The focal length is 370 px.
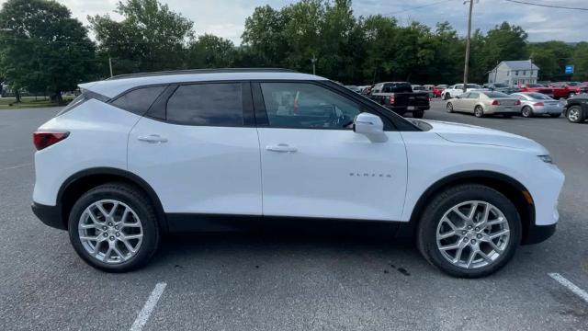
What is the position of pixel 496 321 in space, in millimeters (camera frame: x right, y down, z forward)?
(1434, 1102, 2602)

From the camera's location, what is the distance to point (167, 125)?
3.17 metres

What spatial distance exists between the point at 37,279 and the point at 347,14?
73578 mm

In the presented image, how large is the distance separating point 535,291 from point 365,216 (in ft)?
4.79

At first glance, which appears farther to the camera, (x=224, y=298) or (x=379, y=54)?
(x=379, y=54)

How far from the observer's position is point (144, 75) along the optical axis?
11.6ft

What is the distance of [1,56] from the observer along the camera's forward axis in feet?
141

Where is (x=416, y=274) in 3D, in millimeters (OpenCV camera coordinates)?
(1078, 957, 3230)

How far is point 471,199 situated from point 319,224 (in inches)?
50.5

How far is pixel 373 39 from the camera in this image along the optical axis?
235ft

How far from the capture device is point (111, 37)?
179 ft

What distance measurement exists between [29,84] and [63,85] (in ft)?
11.0

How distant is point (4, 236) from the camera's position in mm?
4109

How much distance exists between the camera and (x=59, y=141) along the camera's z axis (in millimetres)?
3201

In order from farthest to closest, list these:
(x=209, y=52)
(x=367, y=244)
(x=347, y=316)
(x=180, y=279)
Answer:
(x=209, y=52)
(x=367, y=244)
(x=180, y=279)
(x=347, y=316)

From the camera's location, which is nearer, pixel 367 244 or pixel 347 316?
pixel 347 316

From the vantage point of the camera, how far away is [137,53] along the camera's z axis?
5844cm

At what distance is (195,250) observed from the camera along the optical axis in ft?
12.3

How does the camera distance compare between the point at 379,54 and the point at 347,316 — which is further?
the point at 379,54

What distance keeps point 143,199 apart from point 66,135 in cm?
86

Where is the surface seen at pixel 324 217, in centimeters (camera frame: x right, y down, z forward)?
(26, 44, 315)

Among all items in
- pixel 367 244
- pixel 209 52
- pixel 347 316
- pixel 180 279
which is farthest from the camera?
pixel 209 52

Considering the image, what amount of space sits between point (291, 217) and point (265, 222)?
241mm
